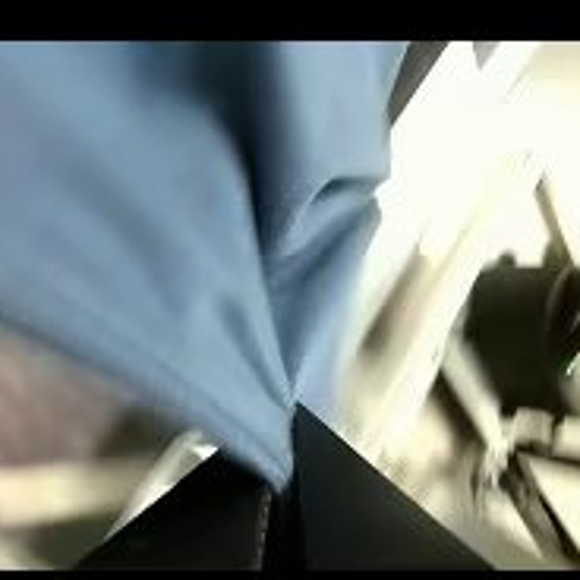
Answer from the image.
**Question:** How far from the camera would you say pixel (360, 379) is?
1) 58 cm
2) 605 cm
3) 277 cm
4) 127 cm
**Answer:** 1

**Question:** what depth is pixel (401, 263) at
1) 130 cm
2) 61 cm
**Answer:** 2

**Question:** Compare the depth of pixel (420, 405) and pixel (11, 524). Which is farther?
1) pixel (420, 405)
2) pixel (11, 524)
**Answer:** 1

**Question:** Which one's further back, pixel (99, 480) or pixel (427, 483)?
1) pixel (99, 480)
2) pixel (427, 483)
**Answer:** 2

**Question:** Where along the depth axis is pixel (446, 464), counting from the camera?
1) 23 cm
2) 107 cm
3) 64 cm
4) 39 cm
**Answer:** 3

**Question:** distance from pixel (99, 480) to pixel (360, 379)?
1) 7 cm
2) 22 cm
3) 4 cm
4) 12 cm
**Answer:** 2

